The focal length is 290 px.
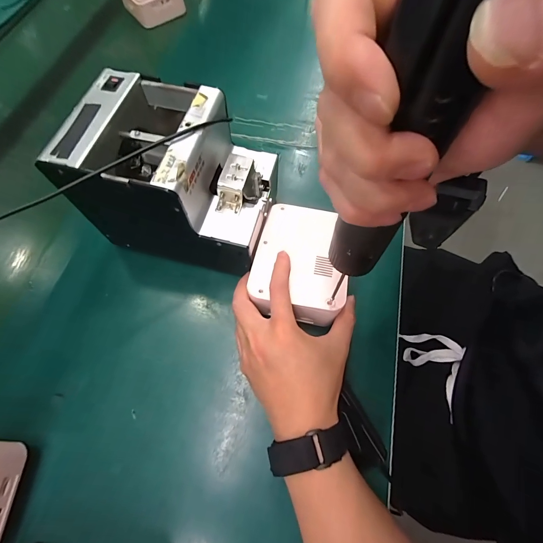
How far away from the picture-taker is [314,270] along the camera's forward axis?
30.0 cm

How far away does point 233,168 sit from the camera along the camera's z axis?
29.4cm

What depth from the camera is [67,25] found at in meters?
0.882

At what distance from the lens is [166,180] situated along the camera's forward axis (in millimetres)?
232

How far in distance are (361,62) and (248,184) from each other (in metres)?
0.231

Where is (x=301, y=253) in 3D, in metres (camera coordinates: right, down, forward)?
(0.032, -0.020, 0.311)

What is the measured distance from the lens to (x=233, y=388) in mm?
307

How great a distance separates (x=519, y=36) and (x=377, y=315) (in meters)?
0.292

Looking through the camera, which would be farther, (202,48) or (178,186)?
(202,48)

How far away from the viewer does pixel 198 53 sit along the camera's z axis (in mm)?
610

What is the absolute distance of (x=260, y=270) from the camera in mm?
303

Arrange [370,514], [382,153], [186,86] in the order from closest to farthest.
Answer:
[382,153], [370,514], [186,86]

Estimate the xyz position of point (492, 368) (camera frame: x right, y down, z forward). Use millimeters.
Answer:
(250, 110, 330)

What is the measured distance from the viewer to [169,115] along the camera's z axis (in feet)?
1.024

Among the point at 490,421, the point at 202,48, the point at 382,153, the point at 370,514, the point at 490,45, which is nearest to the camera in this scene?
the point at 490,45

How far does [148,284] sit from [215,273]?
0.278 feet

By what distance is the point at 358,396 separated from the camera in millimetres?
299

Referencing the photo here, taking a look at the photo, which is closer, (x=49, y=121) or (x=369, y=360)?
(x=369, y=360)

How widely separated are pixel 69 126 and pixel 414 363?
0.470m

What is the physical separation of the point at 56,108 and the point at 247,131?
0.342 meters

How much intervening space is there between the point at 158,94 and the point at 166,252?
6.53 inches

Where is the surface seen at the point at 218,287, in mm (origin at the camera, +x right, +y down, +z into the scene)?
(-65, 20, 357)
